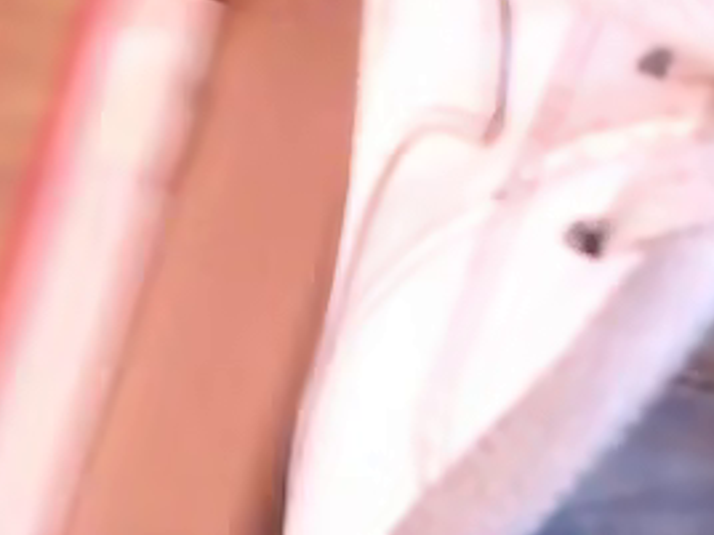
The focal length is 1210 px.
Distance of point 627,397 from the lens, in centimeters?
~8.0 centimeters
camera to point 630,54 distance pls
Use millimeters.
~91 millimeters
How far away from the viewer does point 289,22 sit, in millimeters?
~427 millimeters
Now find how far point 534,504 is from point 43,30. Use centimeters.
~52.6 centimeters
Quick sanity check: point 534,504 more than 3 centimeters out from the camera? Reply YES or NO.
YES
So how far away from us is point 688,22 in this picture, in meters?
~0.090 meters
